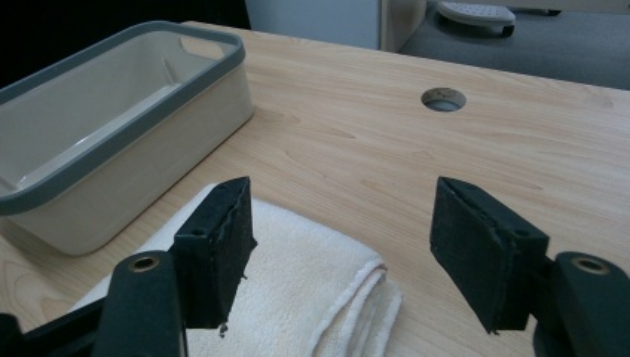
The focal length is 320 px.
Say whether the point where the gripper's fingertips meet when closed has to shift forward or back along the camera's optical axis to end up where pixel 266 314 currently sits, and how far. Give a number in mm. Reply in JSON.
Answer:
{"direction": "forward", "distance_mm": 74}

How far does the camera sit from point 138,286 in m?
0.058

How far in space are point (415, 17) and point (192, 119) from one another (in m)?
1.703

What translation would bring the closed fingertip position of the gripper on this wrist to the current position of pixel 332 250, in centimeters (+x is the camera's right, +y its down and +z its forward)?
(0.2, 3.7, 8.0)

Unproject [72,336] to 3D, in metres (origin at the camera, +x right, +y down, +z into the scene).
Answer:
(-0.045, 0.030, 0.060)

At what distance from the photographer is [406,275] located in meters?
0.235

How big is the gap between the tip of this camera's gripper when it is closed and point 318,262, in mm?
90

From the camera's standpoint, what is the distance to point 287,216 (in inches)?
8.45

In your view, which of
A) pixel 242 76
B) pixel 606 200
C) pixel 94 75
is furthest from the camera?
pixel 94 75

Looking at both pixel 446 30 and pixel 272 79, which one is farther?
pixel 446 30

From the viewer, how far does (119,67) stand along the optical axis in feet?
1.344

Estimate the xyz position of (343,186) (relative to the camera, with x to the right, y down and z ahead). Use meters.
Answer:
(0.027, 0.008, 0.300)

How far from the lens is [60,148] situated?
0.381 meters

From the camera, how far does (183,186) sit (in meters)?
0.326

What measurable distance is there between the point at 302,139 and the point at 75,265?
23.9 cm

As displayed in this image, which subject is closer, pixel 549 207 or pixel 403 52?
pixel 549 207

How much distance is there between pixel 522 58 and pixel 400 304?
1.632m

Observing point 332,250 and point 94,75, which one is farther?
point 94,75

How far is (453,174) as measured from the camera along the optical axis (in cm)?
29.4

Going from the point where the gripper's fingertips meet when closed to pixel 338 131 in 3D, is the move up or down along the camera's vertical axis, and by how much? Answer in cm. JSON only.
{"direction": "up", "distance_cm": 5.7}

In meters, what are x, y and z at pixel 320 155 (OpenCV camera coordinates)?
(0.006, -0.023, 0.332)

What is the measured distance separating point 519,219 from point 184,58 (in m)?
0.446

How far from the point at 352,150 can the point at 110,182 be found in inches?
8.64

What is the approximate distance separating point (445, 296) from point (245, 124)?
0.916 feet

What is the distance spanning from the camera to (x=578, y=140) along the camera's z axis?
0.304 meters

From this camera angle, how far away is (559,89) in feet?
1.177

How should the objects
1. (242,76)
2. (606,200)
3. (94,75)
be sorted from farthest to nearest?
(94,75), (242,76), (606,200)
